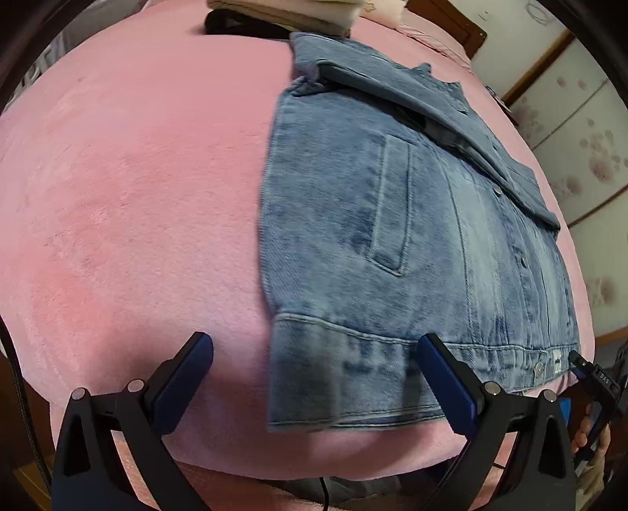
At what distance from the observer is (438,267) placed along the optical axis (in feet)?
0.454

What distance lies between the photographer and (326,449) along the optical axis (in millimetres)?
90

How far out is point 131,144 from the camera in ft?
0.377

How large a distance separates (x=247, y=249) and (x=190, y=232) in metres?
0.030

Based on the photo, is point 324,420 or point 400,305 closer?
point 324,420

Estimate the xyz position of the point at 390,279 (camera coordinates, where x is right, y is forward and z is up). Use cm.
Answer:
(4.0, 12.2, -0.7)

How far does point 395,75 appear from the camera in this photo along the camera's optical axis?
0.238 metres

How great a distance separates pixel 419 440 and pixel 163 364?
5.46 inches

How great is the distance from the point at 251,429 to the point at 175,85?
0.267 meters

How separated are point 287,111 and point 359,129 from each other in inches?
2.27

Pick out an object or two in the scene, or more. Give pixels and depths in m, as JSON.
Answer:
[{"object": "pink bed", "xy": [130, 204], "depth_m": 0.101}, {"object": "blue denim jacket", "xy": [412, 220], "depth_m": 0.144}]

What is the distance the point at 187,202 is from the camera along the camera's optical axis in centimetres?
11.2

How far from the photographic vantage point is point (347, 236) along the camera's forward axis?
12.3cm

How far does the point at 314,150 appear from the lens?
140mm

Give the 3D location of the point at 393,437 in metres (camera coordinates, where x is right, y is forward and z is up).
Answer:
(0.043, 0.101, -0.092)

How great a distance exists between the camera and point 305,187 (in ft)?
0.417

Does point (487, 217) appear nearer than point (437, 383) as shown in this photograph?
No

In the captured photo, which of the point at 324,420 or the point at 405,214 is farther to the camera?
the point at 405,214
